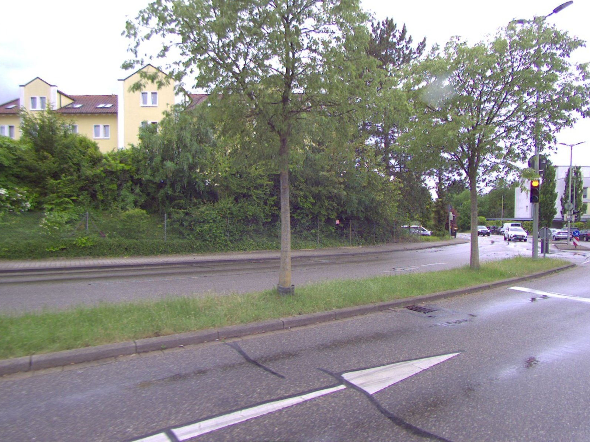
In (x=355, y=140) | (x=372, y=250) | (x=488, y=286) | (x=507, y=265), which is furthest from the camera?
(x=372, y=250)

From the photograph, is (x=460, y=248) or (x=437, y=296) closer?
(x=437, y=296)

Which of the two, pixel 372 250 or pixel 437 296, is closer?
pixel 437 296

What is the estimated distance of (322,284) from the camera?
7175mm

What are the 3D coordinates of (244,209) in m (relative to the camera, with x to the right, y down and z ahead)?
(-2.47, -0.54, 17.52)

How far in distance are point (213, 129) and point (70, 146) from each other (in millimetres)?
12625

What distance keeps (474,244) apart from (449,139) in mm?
3216

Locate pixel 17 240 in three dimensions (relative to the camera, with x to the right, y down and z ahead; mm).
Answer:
(-9710, 652, 12154)

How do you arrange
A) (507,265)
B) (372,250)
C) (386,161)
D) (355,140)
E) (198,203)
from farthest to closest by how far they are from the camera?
(386,161), (372,250), (198,203), (507,265), (355,140)

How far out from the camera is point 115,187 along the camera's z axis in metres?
16.1

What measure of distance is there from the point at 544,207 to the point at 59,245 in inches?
3053

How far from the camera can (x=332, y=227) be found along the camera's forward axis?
2192 centimetres

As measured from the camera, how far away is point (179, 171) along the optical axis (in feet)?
52.7

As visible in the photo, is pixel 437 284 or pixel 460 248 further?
pixel 460 248

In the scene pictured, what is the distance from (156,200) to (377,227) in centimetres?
1539

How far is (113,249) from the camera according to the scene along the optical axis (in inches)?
545

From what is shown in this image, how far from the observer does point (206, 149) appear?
53.2ft

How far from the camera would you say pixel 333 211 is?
22024mm

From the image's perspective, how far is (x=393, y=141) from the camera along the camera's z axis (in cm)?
1117

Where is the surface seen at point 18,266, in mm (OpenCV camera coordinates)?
(-8362, 1316, 10516)

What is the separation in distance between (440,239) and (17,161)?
99.6 feet

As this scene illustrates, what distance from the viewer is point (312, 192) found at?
20994 mm

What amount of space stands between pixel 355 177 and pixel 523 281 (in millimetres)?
14105
